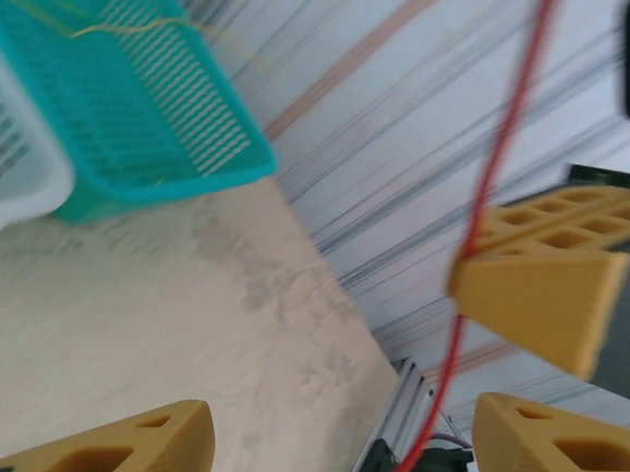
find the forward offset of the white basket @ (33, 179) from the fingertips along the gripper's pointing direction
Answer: 8.3 inches.
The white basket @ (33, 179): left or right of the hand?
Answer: Left.
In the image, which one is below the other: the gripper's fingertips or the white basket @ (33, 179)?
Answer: The gripper's fingertips.
